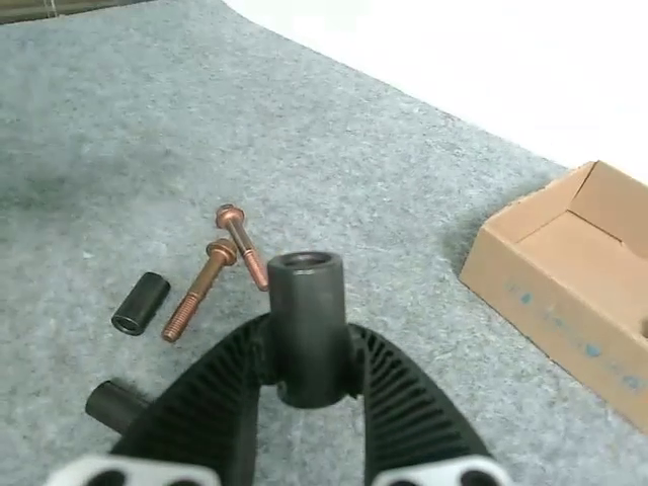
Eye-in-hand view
### Depth estimate for the black sleeve at (307, 315), please.
~112 mm.

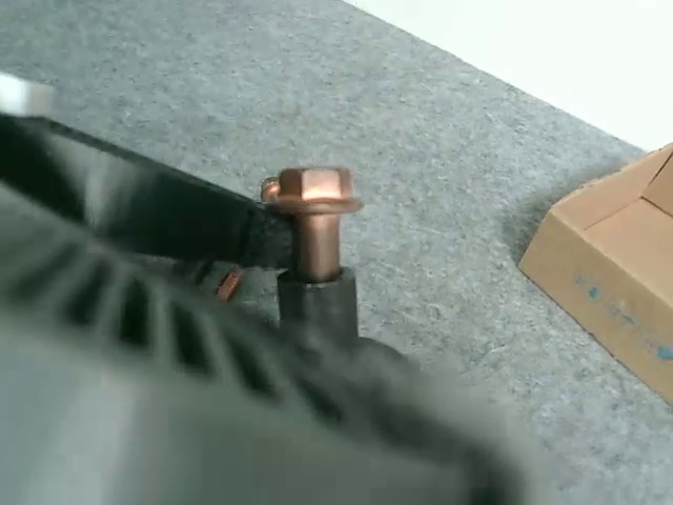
### Depth estimate for the black sleeve at (315, 305), please.
~109 mm.

